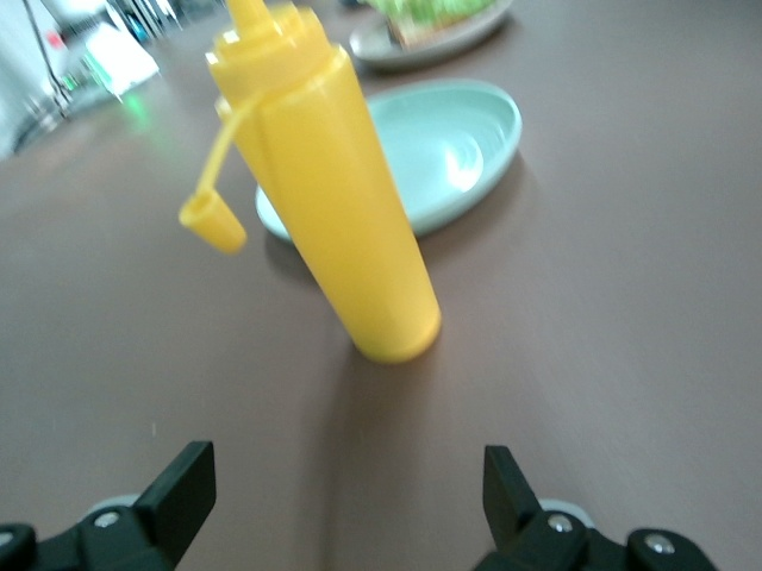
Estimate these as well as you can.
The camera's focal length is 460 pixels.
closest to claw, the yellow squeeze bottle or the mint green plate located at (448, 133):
the yellow squeeze bottle
